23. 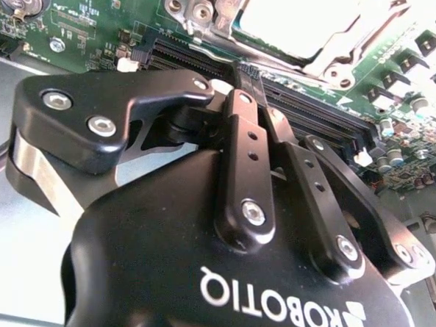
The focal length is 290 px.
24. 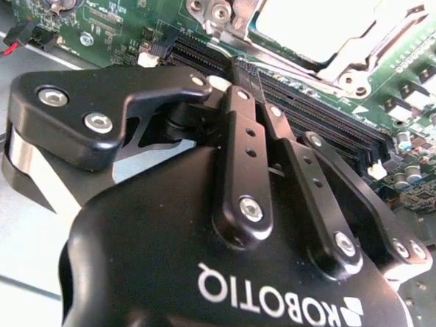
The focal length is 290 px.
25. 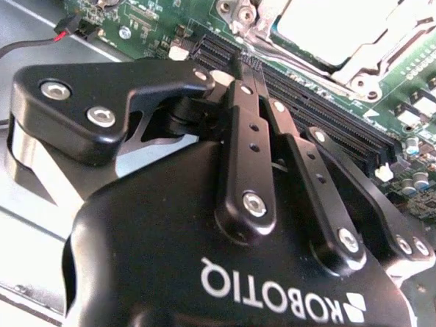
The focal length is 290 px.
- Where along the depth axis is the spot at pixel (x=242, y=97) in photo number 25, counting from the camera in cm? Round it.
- 12 centimeters.
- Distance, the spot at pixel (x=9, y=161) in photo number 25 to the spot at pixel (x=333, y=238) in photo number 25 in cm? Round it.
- 11 centimeters.
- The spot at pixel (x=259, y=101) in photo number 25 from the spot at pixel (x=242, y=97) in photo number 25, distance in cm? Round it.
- 2 centimeters.
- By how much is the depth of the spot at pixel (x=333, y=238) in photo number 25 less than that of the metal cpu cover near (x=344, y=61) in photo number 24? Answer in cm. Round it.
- 4 centimeters.
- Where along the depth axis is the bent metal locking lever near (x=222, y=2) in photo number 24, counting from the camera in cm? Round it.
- 12 centimeters.
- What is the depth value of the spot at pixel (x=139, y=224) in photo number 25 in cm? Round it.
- 6 centimeters.
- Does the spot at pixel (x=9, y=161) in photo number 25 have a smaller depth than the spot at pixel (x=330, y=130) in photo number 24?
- Yes.
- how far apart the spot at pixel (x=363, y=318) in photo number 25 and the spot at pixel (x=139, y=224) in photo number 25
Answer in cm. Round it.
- 6 centimeters.
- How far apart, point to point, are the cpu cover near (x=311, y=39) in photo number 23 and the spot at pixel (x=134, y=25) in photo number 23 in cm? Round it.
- 8 centimeters.
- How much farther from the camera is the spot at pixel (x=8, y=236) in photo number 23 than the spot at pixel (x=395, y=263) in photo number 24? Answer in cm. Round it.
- 2 centimeters.
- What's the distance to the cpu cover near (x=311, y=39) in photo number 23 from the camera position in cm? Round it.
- 12 centimeters.
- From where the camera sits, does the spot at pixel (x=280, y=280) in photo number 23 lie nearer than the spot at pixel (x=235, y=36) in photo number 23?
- Yes.
